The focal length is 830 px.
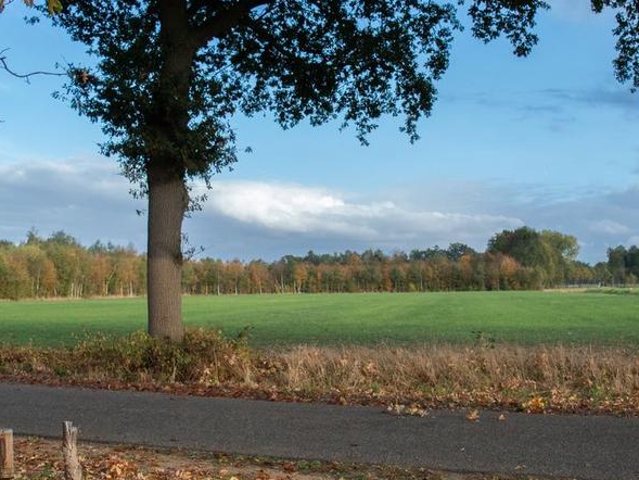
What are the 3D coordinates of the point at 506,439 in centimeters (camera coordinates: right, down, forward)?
(211, 226, 944)

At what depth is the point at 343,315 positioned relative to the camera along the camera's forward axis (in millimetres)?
55803

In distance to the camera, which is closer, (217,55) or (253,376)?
(253,376)

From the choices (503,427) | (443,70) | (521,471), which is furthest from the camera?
(443,70)

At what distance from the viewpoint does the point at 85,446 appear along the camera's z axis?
955cm

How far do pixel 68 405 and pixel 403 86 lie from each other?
1058 centimetres

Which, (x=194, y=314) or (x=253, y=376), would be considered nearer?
(x=253, y=376)

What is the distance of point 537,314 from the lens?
56030 millimetres

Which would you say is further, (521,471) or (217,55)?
(217,55)

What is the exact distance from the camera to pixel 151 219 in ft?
55.9

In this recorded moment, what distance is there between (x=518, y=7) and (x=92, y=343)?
37.6ft

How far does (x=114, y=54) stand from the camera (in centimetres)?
1627

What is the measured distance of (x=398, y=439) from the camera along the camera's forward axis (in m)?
9.54

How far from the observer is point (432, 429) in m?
10.1

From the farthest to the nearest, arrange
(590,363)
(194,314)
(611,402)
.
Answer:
1. (194,314)
2. (590,363)
3. (611,402)

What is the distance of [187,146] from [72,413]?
6299 millimetres

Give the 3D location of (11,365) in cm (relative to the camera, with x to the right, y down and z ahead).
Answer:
(-661, 269, 1776)

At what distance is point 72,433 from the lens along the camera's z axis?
4.40 metres

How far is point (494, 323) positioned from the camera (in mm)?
46503

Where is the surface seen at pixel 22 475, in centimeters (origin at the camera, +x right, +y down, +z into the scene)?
(-276, 218, 768)

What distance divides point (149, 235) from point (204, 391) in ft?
14.9

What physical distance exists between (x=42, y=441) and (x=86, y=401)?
285 cm

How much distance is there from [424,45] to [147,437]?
12.0m
